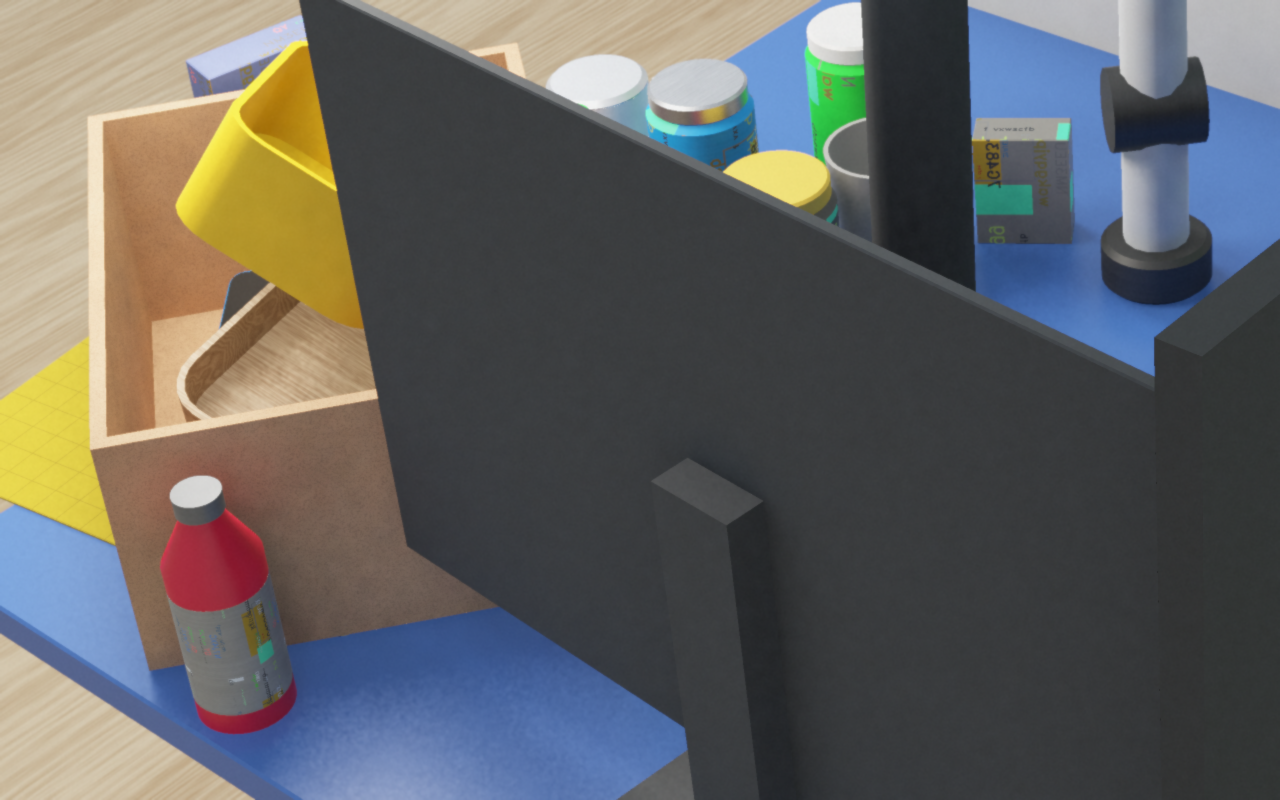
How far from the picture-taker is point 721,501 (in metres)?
1.49

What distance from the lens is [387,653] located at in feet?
6.13

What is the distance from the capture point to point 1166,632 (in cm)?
112.4

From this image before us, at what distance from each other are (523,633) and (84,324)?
1.84 m

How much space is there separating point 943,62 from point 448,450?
1.321ft

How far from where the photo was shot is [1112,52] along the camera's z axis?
7.746 ft

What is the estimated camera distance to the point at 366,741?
180.4 centimetres

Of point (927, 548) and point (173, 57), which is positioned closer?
point (927, 548)

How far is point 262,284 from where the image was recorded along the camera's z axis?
2112 mm

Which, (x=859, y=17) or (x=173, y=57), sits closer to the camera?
(x=859, y=17)

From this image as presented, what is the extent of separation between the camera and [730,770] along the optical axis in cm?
159.1

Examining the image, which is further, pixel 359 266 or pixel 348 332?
pixel 348 332

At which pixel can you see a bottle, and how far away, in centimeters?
(225, 613), 177.0 centimeters

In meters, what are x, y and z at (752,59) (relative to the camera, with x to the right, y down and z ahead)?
(0.089, -0.269, 2.417)

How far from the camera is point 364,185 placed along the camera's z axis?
65.10 inches

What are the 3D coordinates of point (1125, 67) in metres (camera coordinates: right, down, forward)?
(0.318, -0.218, 2.000)

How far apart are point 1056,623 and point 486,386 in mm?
417

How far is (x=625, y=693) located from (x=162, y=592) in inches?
11.32
